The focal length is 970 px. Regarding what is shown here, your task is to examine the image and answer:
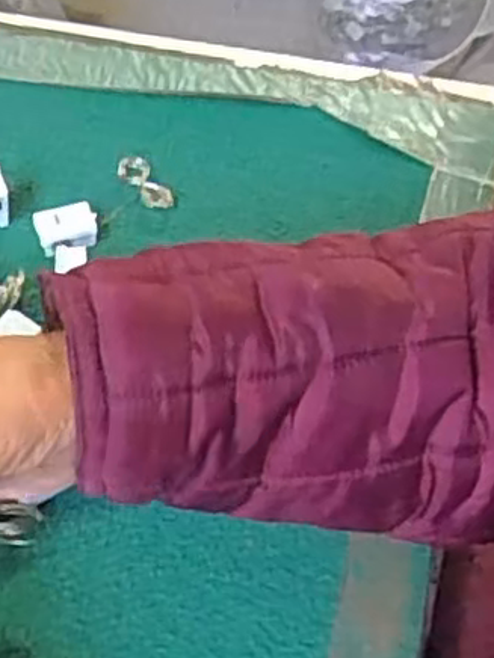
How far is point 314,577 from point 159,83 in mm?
312

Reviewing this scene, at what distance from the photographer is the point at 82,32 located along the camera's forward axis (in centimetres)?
58.6

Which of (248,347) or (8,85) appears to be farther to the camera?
(8,85)

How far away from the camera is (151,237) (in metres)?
0.46

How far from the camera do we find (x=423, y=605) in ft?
1.12

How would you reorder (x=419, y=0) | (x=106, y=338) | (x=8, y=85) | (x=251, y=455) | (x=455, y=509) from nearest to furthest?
1. (x=106, y=338)
2. (x=251, y=455)
3. (x=455, y=509)
4. (x=8, y=85)
5. (x=419, y=0)

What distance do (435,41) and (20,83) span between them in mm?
1056

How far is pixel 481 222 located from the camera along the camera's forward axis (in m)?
0.35

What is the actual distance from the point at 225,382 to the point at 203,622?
9.8 cm

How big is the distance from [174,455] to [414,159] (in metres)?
0.28

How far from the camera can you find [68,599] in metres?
0.33

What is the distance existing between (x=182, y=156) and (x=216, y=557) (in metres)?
0.23

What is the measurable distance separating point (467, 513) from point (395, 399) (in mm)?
53

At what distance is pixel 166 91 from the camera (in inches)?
21.44

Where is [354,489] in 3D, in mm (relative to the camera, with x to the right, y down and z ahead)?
(33, 51, 312)

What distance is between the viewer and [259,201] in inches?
18.90

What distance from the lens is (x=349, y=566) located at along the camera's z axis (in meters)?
0.35

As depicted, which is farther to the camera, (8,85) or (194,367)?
(8,85)

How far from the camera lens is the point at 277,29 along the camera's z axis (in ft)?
4.96

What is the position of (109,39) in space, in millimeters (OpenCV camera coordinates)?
(-82, -172, 572)

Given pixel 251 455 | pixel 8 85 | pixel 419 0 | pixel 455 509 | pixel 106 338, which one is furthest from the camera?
pixel 419 0

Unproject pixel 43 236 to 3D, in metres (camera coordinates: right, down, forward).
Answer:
(-0.095, -0.043, 0.444)

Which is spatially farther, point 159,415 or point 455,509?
point 455,509
